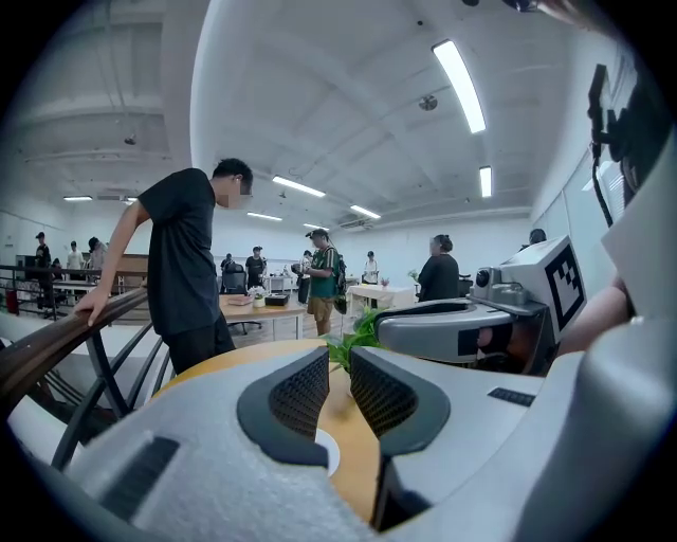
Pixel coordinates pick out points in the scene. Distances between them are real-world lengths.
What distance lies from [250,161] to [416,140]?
11.807ft

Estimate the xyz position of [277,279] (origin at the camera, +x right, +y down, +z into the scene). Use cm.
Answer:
(-233.5, 40.7, 583.5)

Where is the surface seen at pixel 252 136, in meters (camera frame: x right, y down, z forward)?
(-1.633, -2.513, 2.261)

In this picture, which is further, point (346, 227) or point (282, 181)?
point (346, 227)

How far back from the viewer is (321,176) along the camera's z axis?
3.79 m

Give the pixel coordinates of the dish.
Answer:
(330, 454)

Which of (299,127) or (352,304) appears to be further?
(352,304)

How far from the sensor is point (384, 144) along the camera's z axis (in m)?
2.70

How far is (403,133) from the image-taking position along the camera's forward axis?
2.34m

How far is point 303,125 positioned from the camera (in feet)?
7.26

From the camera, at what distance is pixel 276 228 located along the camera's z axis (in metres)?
5.95

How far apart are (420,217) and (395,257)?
1.57 metres

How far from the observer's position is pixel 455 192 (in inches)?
150.27

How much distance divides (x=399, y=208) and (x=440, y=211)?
132.0 centimetres

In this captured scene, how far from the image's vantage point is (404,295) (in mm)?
2966

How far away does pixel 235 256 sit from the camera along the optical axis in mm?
5085

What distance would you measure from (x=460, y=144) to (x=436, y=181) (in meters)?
1.46

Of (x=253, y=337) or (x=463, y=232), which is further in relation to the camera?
(x=463, y=232)
